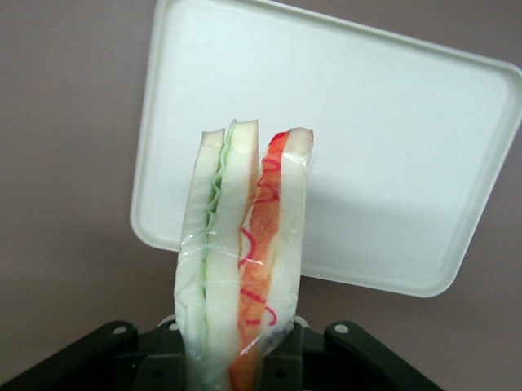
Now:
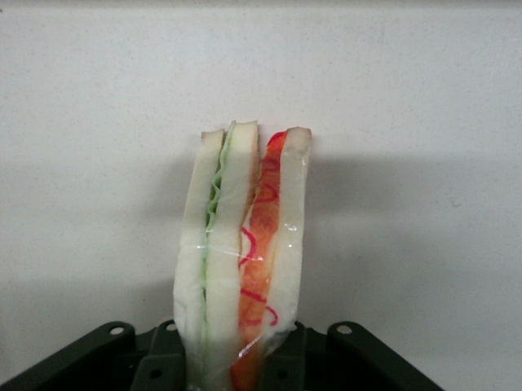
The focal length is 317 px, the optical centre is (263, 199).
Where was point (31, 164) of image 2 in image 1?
[208, 82]
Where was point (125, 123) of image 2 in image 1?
[261, 73]
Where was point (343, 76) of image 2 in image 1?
[370, 77]
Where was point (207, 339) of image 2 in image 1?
moved
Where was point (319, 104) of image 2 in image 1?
[355, 87]
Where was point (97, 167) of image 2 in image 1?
[240, 91]
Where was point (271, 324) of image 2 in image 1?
moved
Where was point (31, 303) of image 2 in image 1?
[182, 155]
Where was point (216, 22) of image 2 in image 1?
[318, 36]
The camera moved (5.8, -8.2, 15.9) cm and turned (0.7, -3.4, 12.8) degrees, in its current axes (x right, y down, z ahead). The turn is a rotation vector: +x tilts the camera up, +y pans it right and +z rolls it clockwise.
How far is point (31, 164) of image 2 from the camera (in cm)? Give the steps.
Same point in image 1: (208, 82)
Lens distortion: small
With the camera's turn undone = (208, 82) rotated by (-0.7, 3.4, -12.8) degrees = (204, 100)
Parallax in x = 204 − 31 = 173 px
Pixels from centre = 204 − 263 = -59 px
Depth = (focal length × move right − pixels from centre × move ahead) / parallax = (317 × 5.8 − (-59) × 15.9) / 173 = (1838.6 − (-938.1)) / 173 = 2776.7 / 173 = 16.1 cm
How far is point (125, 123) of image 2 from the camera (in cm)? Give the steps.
Same point in image 1: (261, 73)
Lens distortion: small
With the camera's turn undone = (261, 73) rotated by (-0.7, 3.4, -12.8) degrees = (252, 79)
Parallax in x = 252 − 125 = 127 px
Pixels from centre = 252 − 263 = -11 px
Depth = (focal length × move right − pixels from centre × move ahead) / parallax = (317 × 5.8 − (-11) × 15.9) / 127 = (1838.6 − (-174.9)) / 127 = 2013.5 / 127 = 15.9 cm
